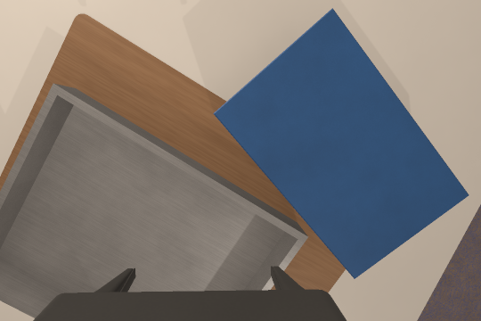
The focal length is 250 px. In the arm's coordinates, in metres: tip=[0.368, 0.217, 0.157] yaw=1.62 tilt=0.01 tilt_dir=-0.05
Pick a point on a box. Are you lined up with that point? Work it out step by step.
Box: pixel (341, 146)
Where the gripper would land: (209, 206)
Offset right in the picture ≈ 0.101 m
Offset up in the picture ≈ 0.061 m
Picture right, in the arm's axes = (cos(yaw), sin(yaw)) = (cos(1.62), sin(1.62)) = (-0.049, 0.999)
Picture up, in the arm's axes = (-sin(yaw), cos(yaw)) = (-0.999, -0.049)
Move = offset right · picture right + offset up · picture up = 0.101 · (-0.049, 0.999) + 0.061 · (-0.999, -0.049) = (-0.066, 0.098) m
Target = tip + move = (0.368, 0.217) + (-0.066, 0.098) = (0.302, 0.315) m
Length of the move = √((-0.066)² + 0.098²) = 0.118 m
Lined up (within 0.02 m)? 0.118 ≥ 0.02, so no
